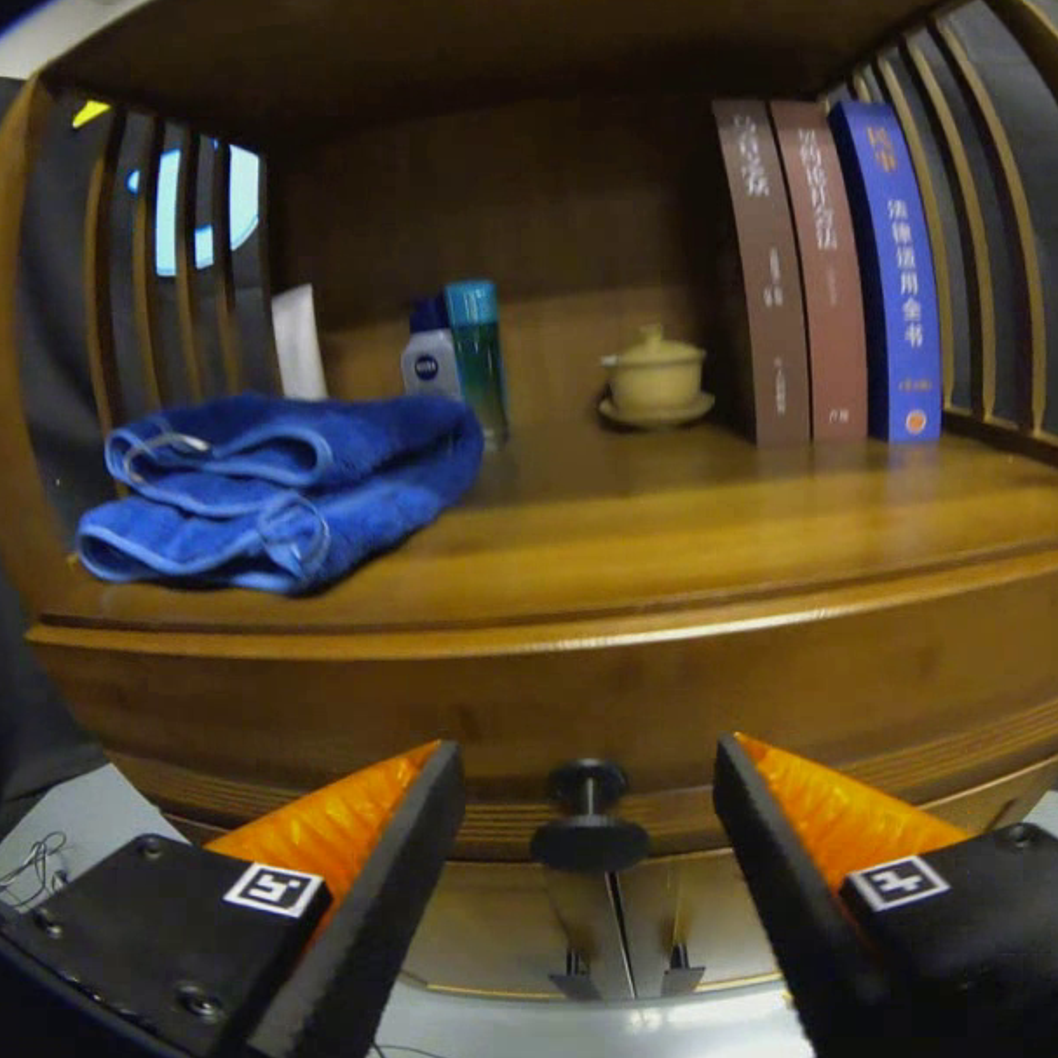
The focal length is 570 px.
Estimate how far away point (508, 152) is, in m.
0.41
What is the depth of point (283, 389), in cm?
41.4
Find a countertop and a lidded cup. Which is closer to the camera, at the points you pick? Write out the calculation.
Countertop: pixel (717, 535), depth ≈ 21.0 cm
Lidded cup: pixel (656, 375), depth ≈ 39.3 cm
Compare the depths: 21.0 < 39.3
Closer to the camera: countertop
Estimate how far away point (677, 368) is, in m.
0.39
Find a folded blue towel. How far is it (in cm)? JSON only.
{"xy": [281, 490], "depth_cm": 21.1}
